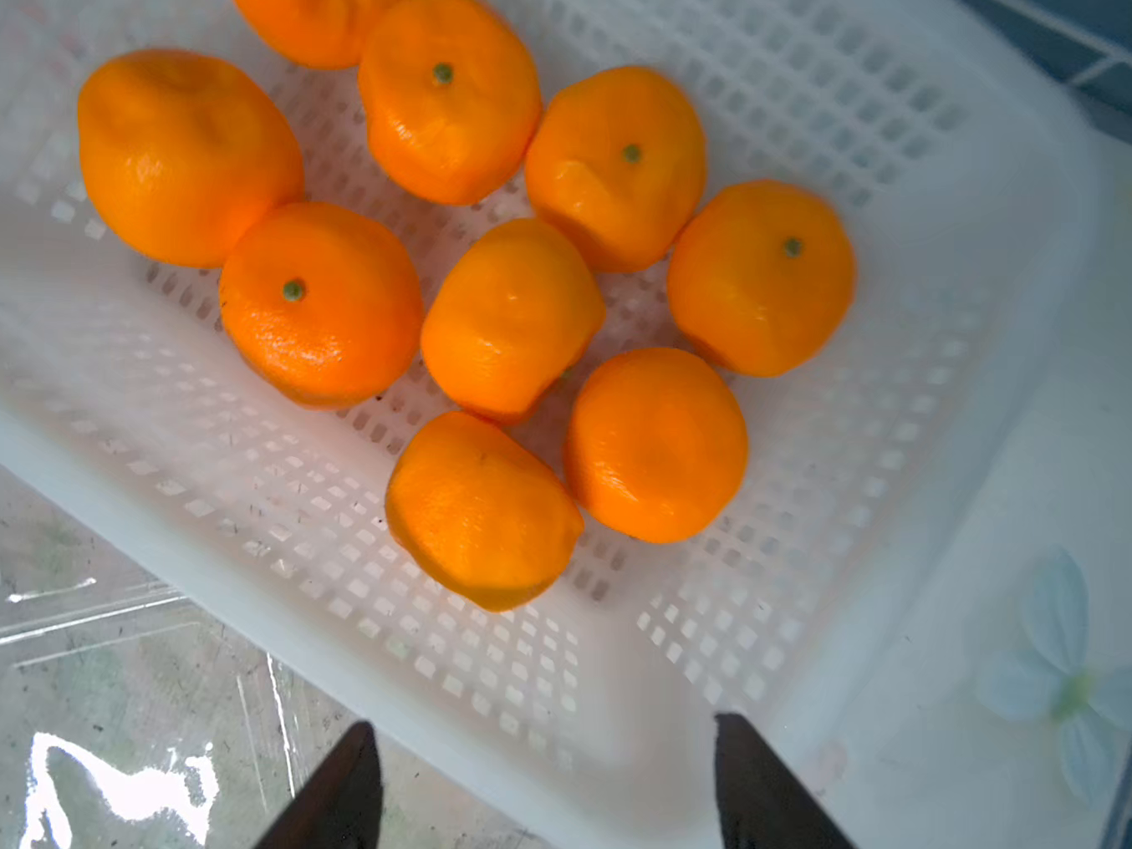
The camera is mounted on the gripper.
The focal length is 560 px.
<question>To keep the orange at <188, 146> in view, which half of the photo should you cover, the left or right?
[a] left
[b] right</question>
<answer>b</answer>
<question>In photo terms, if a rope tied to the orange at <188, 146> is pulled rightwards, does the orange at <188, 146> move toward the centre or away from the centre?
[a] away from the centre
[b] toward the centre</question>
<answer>b</answer>
